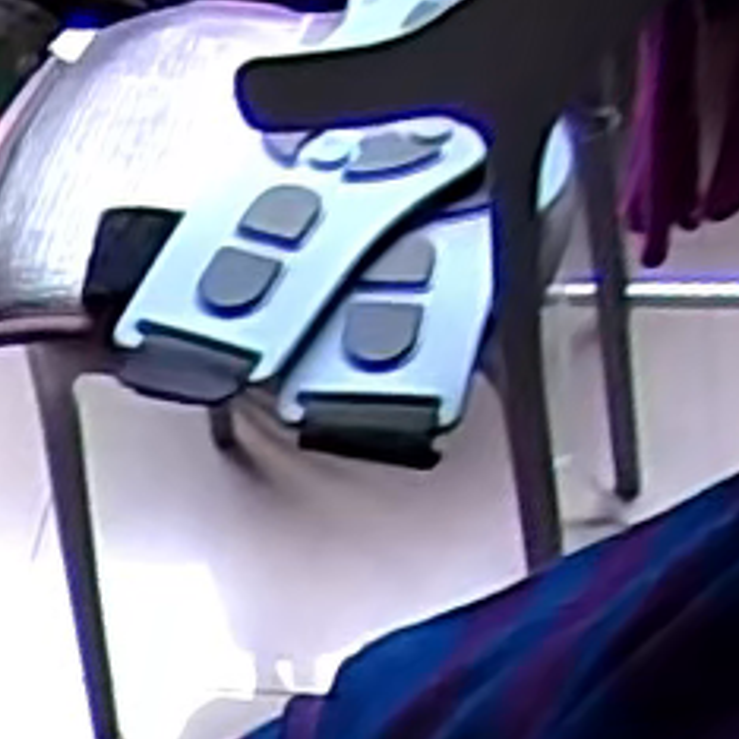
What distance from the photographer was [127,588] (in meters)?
1.925

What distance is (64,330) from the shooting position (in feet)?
3.713

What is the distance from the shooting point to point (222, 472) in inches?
66.77

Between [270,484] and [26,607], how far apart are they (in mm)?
284

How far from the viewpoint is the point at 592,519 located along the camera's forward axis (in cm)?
164.6

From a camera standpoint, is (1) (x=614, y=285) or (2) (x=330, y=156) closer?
(2) (x=330, y=156)

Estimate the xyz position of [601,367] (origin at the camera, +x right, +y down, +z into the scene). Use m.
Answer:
(0.233, -0.001, 1.834)

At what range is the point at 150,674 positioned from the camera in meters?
2.023

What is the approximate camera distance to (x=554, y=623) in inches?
16.51

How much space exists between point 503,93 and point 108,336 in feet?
1.006

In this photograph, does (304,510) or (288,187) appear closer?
(288,187)

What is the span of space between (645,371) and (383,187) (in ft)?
2.300

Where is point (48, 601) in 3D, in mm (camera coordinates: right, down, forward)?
(-291, 211, 1594)

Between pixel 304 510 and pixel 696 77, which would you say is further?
pixel 304 510

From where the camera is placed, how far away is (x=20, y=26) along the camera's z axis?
2.251 metres

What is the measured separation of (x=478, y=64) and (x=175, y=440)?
0.751 metres

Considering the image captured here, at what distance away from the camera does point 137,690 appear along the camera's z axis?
2.027m

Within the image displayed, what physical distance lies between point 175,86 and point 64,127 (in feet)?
0.301

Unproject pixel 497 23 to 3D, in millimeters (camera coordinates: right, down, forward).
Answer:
(64, -176, 930)

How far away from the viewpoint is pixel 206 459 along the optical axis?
5.508ft

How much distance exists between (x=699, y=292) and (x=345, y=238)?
2.802 ft
